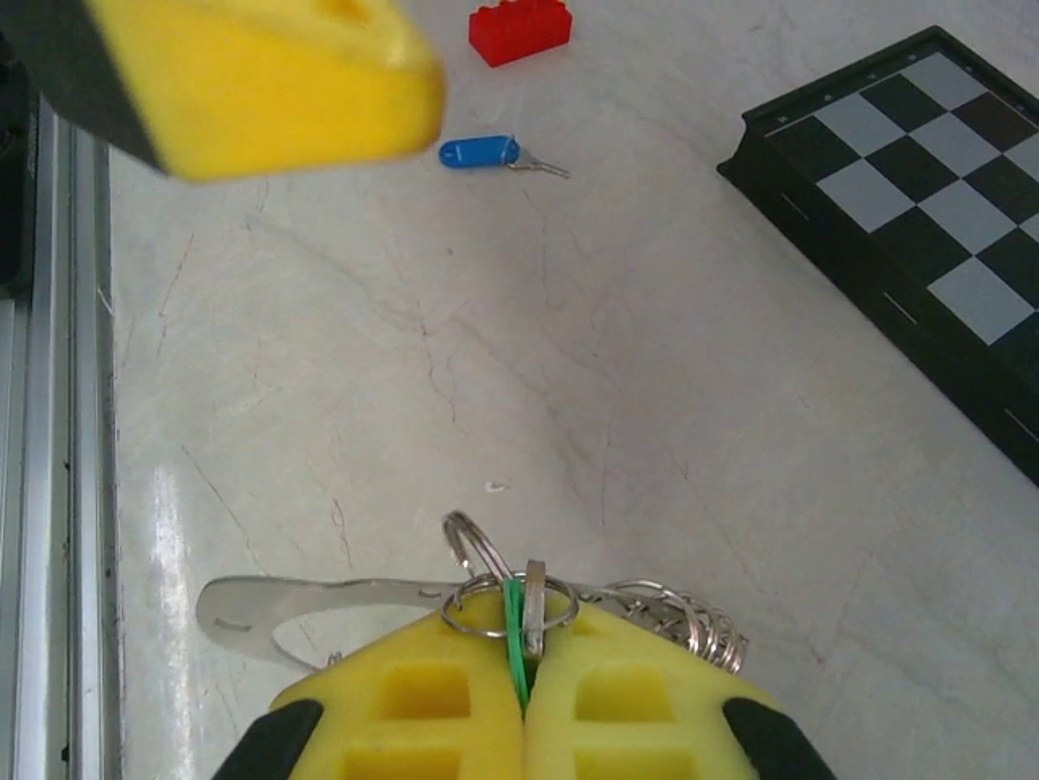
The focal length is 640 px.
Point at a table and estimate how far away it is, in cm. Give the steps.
Pixel: (325, 407)
Endpoints: (116, 390), (937, 390)
Size in the image = 937 - 116 = 821 px
Physical size ≈ 41.9 cm
Depth = focal length · physical size / size in the image = 640 · 41.9 / 821 = 32.7 cm
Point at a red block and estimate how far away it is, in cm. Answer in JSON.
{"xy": [520, 30], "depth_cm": 41.7}
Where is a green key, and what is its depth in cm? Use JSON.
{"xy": [518, 637], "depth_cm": 7.5}
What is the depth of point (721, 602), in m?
0.281
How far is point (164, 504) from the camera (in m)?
0.279
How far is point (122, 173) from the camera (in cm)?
35.8
